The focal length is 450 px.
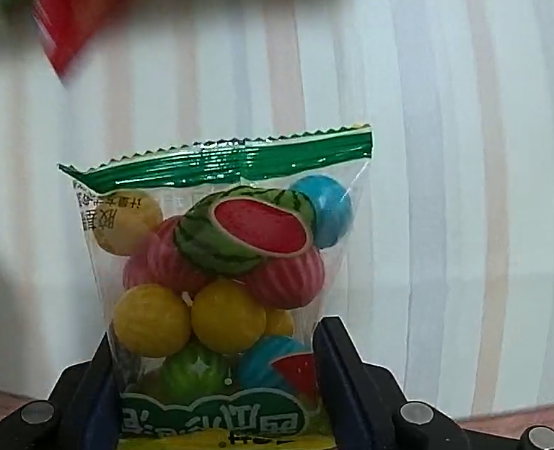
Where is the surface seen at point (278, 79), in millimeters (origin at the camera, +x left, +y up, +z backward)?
(-1, 61, -179)

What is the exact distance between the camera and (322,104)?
0.584 feet

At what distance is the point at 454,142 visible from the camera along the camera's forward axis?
172 millimetres

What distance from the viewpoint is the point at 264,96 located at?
0.18 m

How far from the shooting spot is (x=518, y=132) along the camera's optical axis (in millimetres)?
168

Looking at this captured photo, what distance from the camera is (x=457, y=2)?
0.17m

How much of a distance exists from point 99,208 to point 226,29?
0.12 metres

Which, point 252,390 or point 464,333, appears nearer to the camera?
point 252,390

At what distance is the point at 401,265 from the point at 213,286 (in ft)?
0.34

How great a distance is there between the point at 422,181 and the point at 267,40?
8.7cm

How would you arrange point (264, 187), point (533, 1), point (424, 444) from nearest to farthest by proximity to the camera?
point (424, 444) → point (264, 187) → point (533, 1)

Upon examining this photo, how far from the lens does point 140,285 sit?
9.8 cm

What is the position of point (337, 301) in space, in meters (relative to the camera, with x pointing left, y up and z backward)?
(-0.026, -0.032, -0.184)

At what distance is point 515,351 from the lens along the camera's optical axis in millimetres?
175

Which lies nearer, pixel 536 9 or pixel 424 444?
pixel 424 444

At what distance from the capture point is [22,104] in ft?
0.64

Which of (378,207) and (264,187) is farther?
(378,207)

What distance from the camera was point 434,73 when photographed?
0.17 metres

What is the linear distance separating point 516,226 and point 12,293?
24.8 cm

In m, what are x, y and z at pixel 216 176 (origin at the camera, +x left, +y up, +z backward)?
(0.013, 0.011, -0.097)

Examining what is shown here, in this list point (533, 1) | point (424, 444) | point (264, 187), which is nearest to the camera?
point (424, 444)

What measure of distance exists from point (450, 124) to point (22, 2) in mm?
226

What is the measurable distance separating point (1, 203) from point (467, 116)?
0.23m
